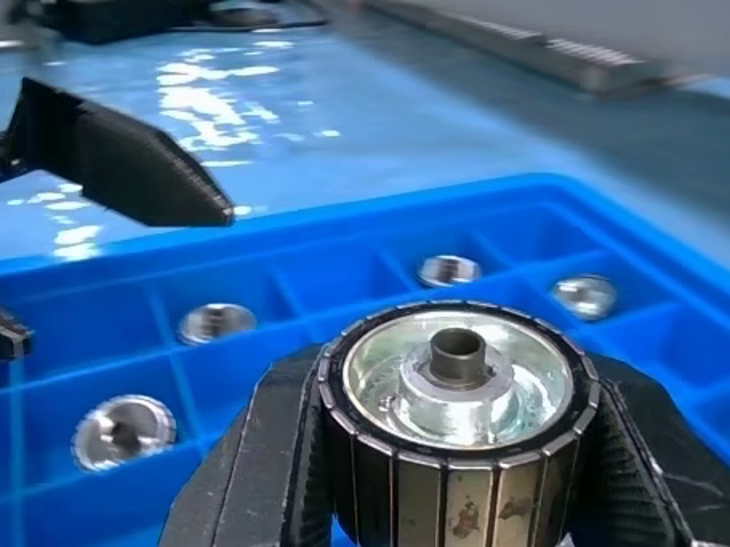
how far behind point x=64, y=519, depth-wise, is point x=612, y=221?
Answer:
Around 4.7 inches.
how far behind point x=385, y=480, depth-wise, is point x=188, y=323?
Answer:
Around 7.5 inches.
how far behind the metal rollers seen at x=455, y=427, depth-wise, is point x=274, y=287?
Answer:
Around 8.2 inches.
From the camera, how far is point x=420, y=384?
Answer:
Around 3.1 inches.
Quick one: depth of point x=425, y=514?
Answer:
Around 2.8 inches.
